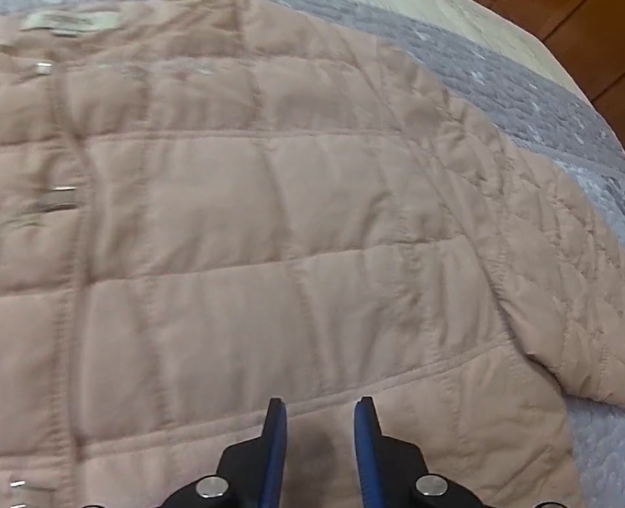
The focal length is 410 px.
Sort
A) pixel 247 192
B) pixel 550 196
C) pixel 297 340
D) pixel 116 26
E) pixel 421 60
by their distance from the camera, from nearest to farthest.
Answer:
1. pixel 297 340
2. pixel 247 192
3. pixel 116 26
4. pixel 550 196
5. pixel 421 60

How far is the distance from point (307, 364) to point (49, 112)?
6.10 inches

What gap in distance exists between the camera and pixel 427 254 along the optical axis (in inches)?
7.35

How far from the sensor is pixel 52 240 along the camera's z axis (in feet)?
0.404

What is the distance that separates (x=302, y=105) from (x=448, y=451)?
178mm

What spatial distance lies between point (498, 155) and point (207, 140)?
0.633ft

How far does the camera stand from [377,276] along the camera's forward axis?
0.170 m

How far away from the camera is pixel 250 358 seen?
133mm

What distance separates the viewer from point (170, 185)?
15.3cm

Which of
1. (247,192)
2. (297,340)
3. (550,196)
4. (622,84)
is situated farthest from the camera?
(622,84)

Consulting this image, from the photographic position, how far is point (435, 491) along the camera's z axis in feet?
0.246

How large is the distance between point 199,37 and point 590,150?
474 mm

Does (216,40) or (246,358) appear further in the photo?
(216,40)

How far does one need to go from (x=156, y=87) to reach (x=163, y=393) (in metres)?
0.139

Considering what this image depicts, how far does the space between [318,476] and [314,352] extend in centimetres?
4.4

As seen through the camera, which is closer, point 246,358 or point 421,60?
point 246,358

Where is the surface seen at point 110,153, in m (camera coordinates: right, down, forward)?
(-0.082, -0.043, 0.148)

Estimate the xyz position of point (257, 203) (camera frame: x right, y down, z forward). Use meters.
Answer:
(-0.023, -0.021, 0.164)

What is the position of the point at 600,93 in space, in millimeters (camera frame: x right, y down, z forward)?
(1103, -670, 1195)

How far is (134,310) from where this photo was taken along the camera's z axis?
12.5cm

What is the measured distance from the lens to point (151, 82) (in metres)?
0.174

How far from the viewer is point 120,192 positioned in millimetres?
143

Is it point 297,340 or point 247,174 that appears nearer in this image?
point 297,340
